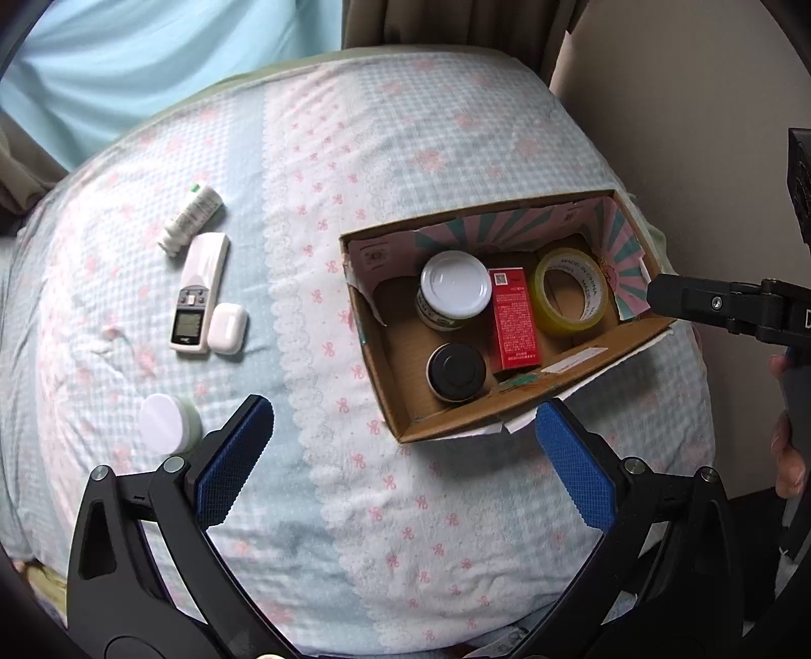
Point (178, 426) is 40 millimetres above the bed.
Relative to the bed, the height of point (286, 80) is 16 millimetres.
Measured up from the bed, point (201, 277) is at 17 millimetres.
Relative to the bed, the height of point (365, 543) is 0 millimetres.
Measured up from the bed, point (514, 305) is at 35 millimetres.
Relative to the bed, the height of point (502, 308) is 35 millimetres.
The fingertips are 184 millimetres off the bed.
